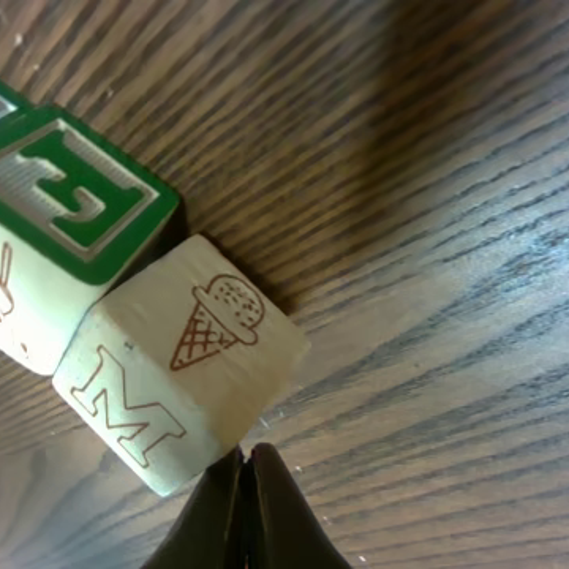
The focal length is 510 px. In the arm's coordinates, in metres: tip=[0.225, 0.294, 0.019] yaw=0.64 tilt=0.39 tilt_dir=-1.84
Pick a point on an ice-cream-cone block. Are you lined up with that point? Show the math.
Ice-cream-cone block: pixel (187, 350)
Going straight down, the gripper lands at: (282, 362)
Offset right in the picture ≈ -0.011 m
Offset up in the picture ≈ 0.026 m
Picture right, in the arm's axes = (cos(yaw), sin(yaw)) = (cos(0.64), sin(0.64)) = (0.802, 0.597)
Picture up, in the arm's axes = (-sin(yaw), cos(yaw)) = (-0.597, 0.802)
Move = offset right · picture right + offset up · picture up = -0.011 · (0.802, 0.597) + 0.026 · (-0.597, 0.802) = (-0.024, 0.014) m
Goal = tip + move = (0.225, 0.294) + (-0.024, 0.014) = (0.201, 0.308) m
Length of the move = √((-0.024)² + 0.014²) = 0.028 m
Lined up (within 0.02 m)? 0.028 ≥ 0.02, so no
